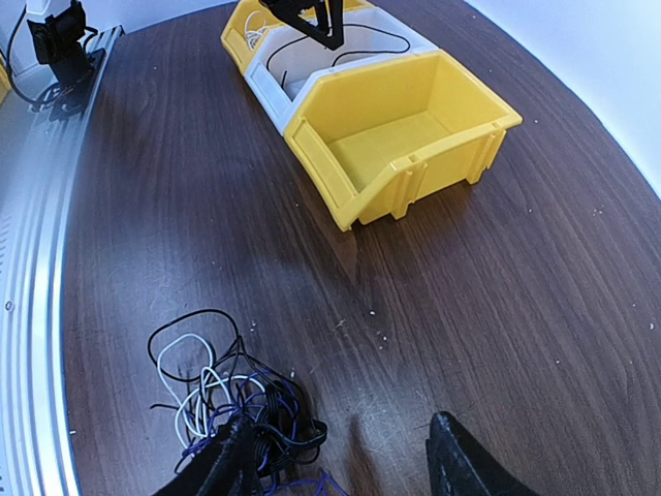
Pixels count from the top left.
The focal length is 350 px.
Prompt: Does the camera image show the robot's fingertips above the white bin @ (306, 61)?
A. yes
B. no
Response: B

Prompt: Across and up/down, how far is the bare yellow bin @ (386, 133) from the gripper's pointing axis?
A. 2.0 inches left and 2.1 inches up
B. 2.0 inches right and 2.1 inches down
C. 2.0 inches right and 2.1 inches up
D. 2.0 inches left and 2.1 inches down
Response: C

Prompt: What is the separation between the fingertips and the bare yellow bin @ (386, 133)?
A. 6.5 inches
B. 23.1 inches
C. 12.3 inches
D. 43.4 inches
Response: C

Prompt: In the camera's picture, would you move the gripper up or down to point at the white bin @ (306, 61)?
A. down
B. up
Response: B

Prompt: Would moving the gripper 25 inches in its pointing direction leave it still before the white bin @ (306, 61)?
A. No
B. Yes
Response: A

